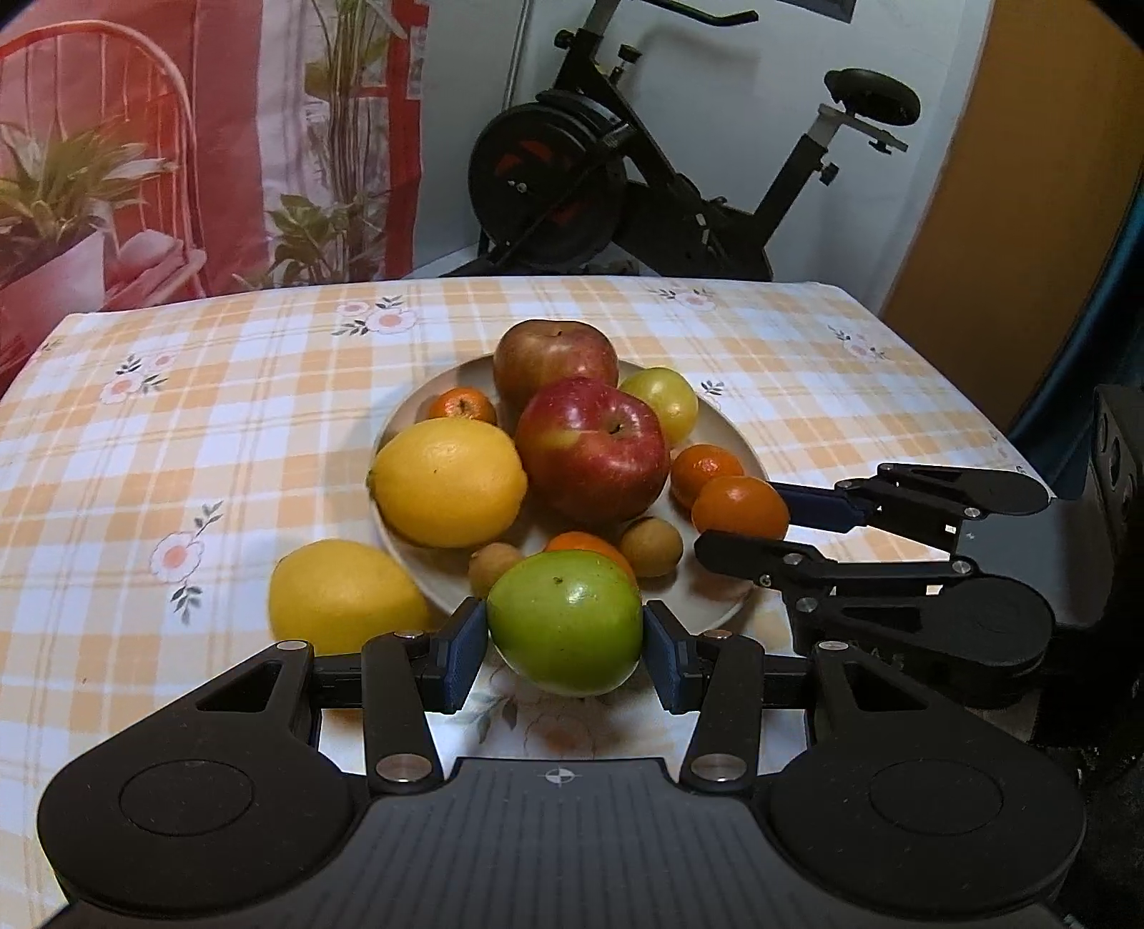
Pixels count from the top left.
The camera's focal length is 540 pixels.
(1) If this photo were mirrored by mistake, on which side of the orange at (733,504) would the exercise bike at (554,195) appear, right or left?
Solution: right
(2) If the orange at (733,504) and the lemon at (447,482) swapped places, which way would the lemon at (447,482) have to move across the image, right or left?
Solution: right
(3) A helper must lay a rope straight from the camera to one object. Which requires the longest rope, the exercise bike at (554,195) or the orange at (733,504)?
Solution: the exercise bike
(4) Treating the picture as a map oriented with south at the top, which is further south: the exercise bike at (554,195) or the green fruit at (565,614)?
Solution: the exercise bike
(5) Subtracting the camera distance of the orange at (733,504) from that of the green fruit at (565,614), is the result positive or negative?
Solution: negative
